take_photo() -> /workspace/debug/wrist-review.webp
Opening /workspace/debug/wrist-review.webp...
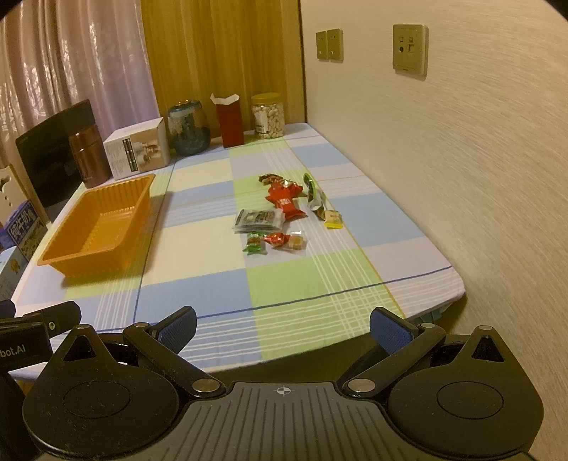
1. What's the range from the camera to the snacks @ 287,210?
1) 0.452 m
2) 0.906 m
1
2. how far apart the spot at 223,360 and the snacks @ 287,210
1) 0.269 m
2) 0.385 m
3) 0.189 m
1
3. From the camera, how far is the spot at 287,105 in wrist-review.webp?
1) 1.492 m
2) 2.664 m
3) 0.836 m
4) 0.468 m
3
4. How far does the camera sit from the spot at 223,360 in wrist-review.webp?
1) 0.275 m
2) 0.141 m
1
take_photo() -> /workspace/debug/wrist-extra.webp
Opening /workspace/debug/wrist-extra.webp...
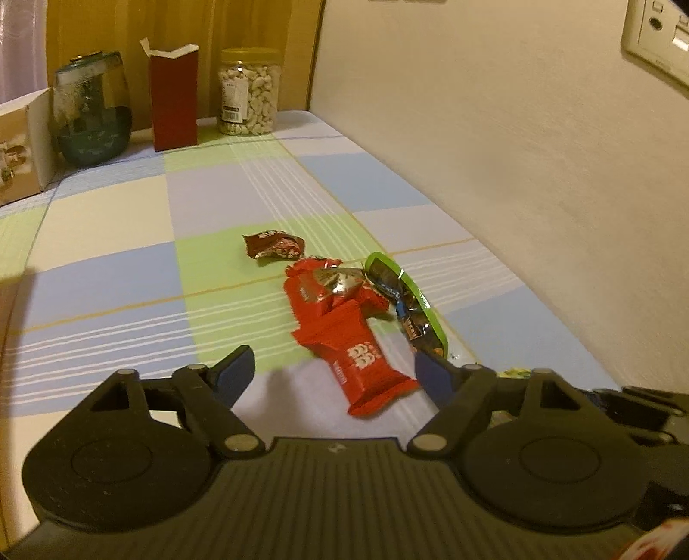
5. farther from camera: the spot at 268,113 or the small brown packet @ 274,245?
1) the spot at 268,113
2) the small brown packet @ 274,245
1
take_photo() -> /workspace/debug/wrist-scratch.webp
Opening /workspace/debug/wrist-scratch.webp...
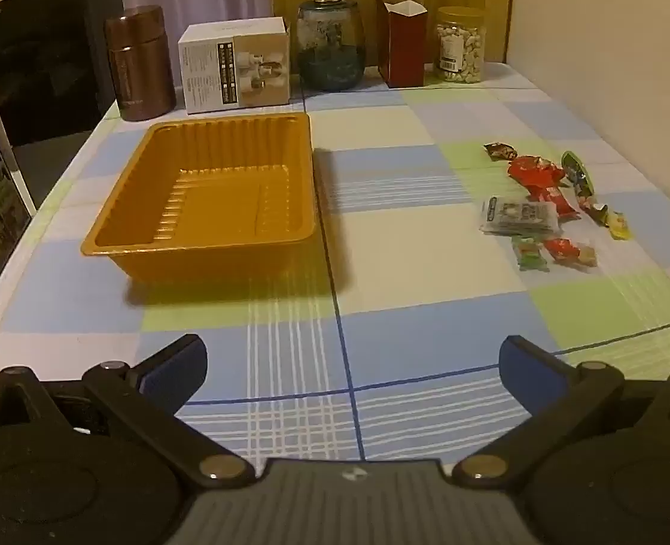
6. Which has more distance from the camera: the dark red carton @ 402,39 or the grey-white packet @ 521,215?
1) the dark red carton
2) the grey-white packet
1
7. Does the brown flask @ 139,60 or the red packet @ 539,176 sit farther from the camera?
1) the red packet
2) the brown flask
2
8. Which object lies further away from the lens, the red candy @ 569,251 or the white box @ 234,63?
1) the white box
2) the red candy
1
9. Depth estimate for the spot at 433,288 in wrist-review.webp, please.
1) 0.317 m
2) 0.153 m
1
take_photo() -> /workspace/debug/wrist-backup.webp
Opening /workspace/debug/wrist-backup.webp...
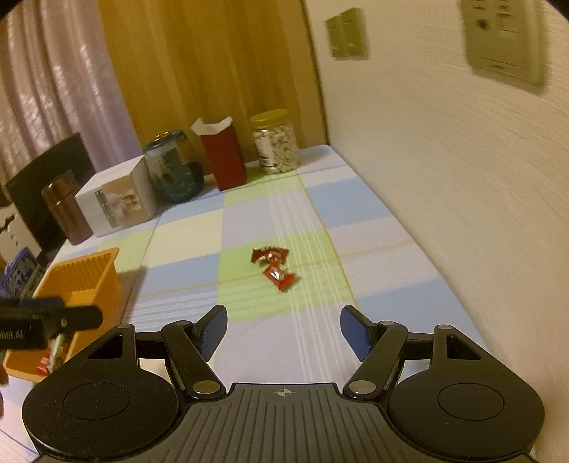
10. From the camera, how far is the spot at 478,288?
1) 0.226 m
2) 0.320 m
1
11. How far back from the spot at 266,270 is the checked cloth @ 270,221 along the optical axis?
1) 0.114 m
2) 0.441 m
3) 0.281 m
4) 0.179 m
1
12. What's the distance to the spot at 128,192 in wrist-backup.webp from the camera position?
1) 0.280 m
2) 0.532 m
2
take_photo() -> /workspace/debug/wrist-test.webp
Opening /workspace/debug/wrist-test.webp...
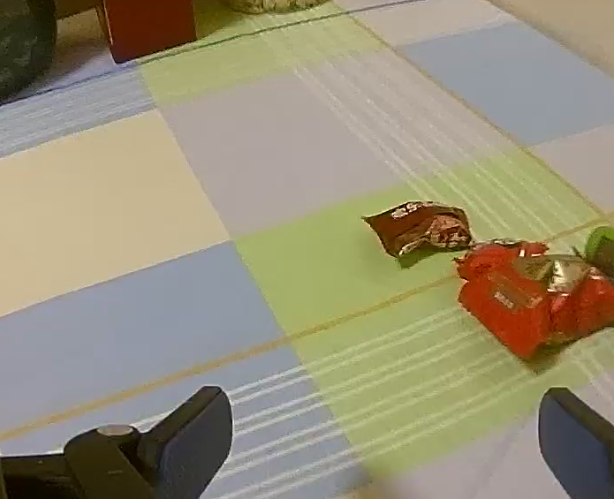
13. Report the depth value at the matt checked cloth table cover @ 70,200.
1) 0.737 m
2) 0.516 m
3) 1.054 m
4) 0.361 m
4
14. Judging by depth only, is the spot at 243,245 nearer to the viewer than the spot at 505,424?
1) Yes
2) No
2
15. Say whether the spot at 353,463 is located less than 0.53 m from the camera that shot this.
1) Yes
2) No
1
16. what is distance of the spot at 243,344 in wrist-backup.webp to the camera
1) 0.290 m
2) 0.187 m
1
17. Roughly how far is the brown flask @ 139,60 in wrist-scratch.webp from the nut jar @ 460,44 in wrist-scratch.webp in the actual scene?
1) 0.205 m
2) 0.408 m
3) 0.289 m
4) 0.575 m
4
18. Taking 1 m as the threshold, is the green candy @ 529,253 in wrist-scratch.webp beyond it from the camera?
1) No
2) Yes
1
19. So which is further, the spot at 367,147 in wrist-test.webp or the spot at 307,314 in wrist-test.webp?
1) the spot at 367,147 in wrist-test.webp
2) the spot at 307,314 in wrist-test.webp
1
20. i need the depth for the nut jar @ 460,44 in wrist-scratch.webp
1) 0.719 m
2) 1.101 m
1
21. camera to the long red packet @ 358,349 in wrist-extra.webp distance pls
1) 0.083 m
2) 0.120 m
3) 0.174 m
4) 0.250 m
3
